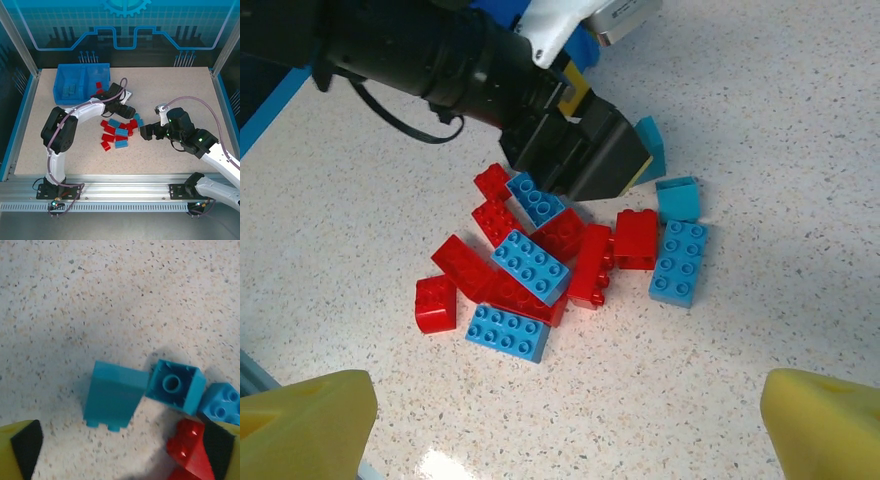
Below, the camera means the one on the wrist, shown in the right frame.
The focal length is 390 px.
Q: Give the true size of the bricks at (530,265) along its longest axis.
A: around 7cm
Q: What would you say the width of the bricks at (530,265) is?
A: around 3cm
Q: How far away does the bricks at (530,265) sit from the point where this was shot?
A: around 31cm
